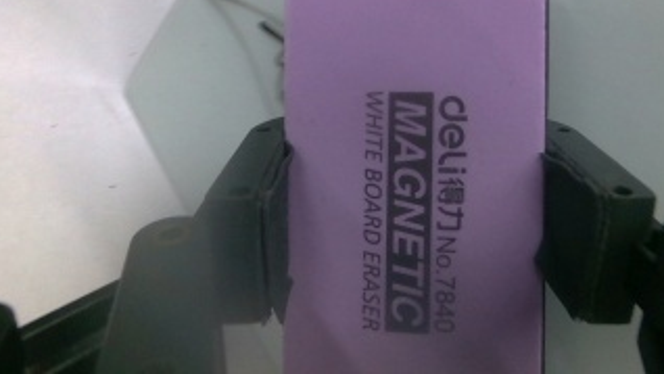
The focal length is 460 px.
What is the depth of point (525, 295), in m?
0.075
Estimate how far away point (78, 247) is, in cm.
14.9
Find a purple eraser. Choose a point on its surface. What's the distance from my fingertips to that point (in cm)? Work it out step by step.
Where the fingertips would meet: pixel (402, 149), depth ≈ 11.2 cm
Purple eraser: pixel (414, 61), depth ≈ 7.8 cm
Forward = object depth − fingertip depth = 7.8 − 11.2 = -3.4 cm
Right of the fingertips ≈ -0.1 cm
Down from the fingertips ≈ -1.7 cm
Straight-line distance = √(forward² + right² + down²) = √((-3.4)² + (-0.1)² + (-1.7)²) = 3.8 cm
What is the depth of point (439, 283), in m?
0.076
